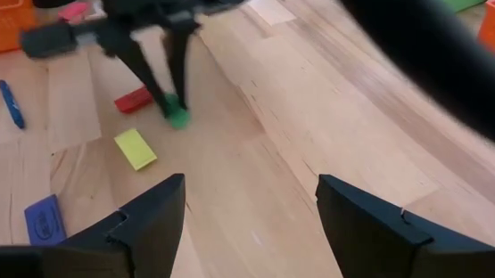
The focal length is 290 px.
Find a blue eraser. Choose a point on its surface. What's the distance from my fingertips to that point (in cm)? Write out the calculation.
Where the fingertips would meet: at (255, 184), depth ≈ 10.9 cm
Blue eraser: at (45, 227), depth ≈ 20.4 cm
Forward = object depth - fingertip depth = 20.4 - 10.9 = 9.5 cm
Right of the fingertips ≈ -13.9 cm
Down from the fingertips ≈ 4.7 cm
Total distance = √(forward² + right² + down²) = √(9.5² + (-13.9)² + 4.7²) = 17.5 cm
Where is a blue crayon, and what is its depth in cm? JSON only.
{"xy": [6, 92], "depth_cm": 30.7}
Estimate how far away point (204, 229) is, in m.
0.204
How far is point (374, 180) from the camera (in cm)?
22.4
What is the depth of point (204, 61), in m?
0.336
